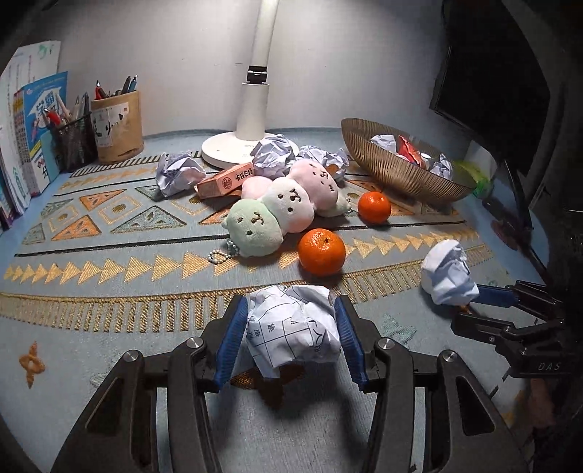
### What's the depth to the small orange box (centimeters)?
approximately 21.3 cm

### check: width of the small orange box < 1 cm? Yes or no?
no

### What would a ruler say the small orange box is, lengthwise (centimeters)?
approximately 6.8 cm

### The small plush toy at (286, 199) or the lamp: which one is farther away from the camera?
the lamp

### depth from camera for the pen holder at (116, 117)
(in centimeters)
approximately 23.3 cm

